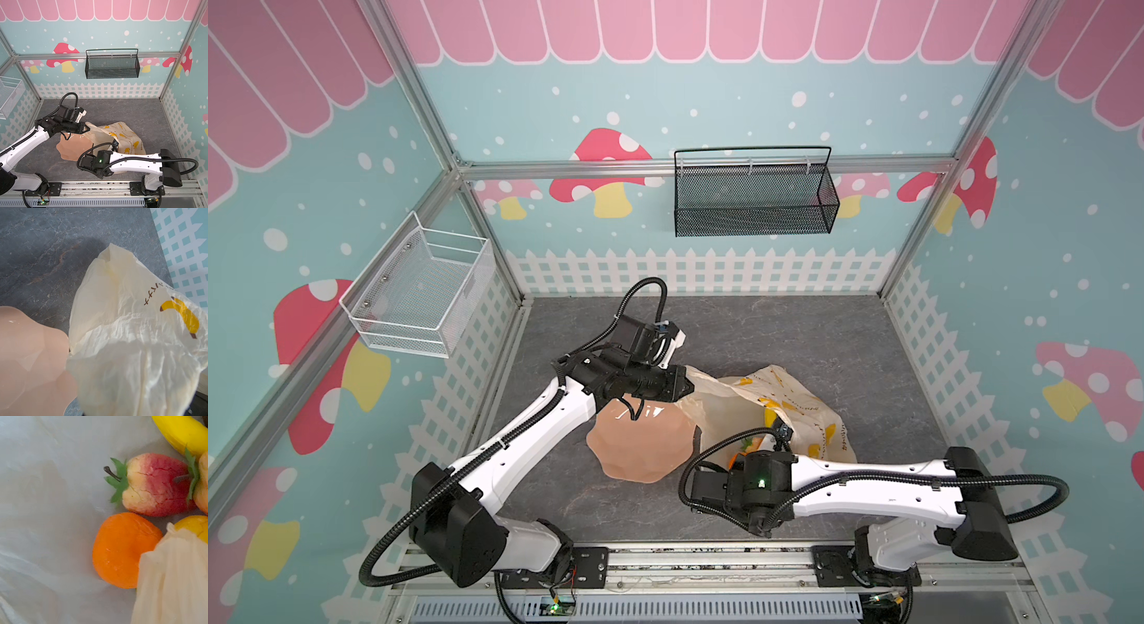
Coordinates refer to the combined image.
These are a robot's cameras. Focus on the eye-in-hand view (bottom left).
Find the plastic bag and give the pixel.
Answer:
[203,613]

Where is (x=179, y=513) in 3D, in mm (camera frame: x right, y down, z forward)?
(67, -6, 217)

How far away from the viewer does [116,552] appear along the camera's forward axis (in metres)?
0.212

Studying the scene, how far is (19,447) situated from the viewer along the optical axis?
293 mm

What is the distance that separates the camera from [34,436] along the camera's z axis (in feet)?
0.950

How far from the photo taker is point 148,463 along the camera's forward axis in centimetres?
21.1

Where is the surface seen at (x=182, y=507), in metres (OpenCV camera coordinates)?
(0.068, -0.010, 0.212)

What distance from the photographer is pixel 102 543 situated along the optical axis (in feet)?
0.719

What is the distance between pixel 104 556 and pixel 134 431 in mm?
122

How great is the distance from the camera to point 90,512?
0.261 metres

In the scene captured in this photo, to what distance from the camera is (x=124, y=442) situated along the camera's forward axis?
10.15 inches

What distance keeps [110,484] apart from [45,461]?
80 mm

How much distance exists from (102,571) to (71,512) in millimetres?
72

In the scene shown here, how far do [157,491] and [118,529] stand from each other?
44 mm

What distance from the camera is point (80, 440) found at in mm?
274
